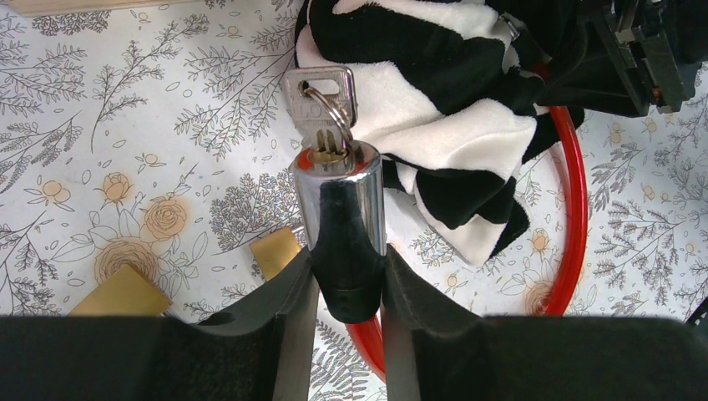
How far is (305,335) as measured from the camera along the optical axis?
3.80 inches

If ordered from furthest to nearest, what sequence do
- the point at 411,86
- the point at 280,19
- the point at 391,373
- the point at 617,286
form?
the point at 617,286 > the point at 280,19 > the point at 411,86 > the point at 391,373

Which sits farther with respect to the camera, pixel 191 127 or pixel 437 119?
pixel 191 127

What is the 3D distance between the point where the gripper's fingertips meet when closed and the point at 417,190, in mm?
119

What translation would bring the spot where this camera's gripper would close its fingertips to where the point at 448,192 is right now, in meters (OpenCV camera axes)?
(0.066, -0.027, 0.096)

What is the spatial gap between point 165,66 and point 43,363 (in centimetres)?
28.4

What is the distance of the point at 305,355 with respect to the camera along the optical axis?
98mm

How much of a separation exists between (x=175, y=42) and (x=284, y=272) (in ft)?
0.798

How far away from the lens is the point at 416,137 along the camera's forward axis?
22.7 centimetres

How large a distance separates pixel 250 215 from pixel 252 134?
0.061m

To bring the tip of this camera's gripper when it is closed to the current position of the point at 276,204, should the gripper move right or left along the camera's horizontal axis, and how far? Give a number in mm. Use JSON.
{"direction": "left", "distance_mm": 57}

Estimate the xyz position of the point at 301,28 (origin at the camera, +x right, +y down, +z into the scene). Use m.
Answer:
(-0.041, -0.134, 0.273)

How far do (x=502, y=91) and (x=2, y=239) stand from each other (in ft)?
1.108

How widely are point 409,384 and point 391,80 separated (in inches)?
7.08

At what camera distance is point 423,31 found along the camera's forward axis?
20.1 centimetres

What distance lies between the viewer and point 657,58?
0.627 ft

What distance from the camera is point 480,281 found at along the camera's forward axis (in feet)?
0.968

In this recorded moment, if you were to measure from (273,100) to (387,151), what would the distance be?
107mm

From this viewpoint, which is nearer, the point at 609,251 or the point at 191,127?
the point at 191,127

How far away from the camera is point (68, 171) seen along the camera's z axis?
24.2 cm

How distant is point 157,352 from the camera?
0.032m

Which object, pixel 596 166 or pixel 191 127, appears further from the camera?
pixel 596 166

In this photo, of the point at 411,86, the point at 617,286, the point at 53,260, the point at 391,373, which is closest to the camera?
the point at 391,373

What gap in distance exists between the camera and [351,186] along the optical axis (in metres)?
0.095

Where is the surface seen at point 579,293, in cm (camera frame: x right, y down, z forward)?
(19.8, 7.9, 31.3)

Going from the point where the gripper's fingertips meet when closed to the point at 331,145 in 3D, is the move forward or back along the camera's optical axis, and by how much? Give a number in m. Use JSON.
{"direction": "back", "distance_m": 0.049}

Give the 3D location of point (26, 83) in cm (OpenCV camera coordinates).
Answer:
(-22.6, -8.2, 24.3)
